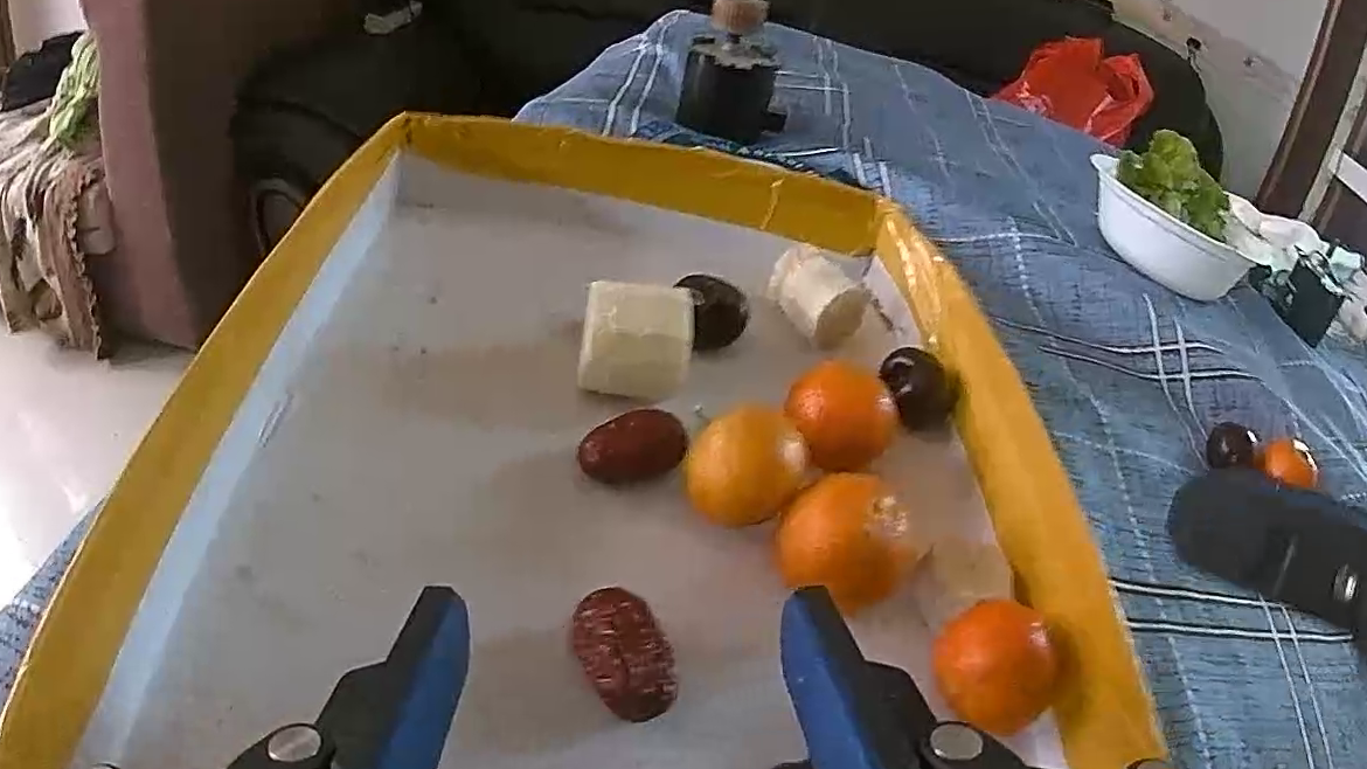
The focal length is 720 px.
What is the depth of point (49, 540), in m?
0.957
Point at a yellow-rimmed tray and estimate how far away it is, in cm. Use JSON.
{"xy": [1028, 435], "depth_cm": 19.8}
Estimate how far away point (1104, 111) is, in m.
0.883
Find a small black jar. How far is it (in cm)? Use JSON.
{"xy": [727, 78], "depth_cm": 40.4}
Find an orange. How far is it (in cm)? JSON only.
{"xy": [996, 663], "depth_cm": 14.7}
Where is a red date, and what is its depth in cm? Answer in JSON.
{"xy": [625, 653], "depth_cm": 15.0}
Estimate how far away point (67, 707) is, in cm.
10.1
